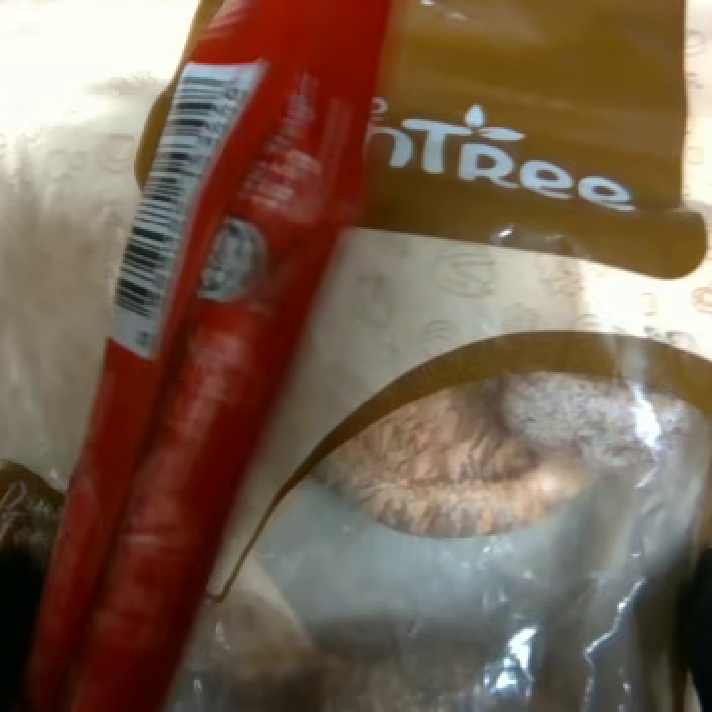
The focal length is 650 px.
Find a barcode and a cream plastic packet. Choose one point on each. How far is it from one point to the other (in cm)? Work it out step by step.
Barcode: pixel (212, 88), depth ≈ 6.7 cm
Cream plastic packet: pixel (534, 386), depth ≈ 7.5 cm
Gap across the image ≈ 4.8 cm
Depth gap = 7.5 − 6.7 = 0.8 cm
Total distance = √(gap across the image² + depth gap²) = √(4.8² + 0.8²) = 4.9 cm
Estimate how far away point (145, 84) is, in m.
0.088
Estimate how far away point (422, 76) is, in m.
0.082
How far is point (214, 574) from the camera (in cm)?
7.7
